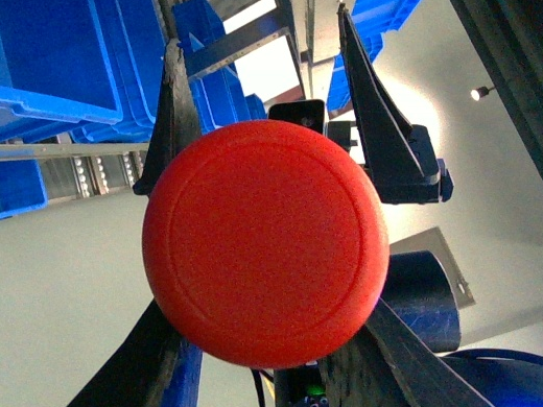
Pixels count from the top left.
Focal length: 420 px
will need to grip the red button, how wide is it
0.037 metres
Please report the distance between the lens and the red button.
0.062 metres
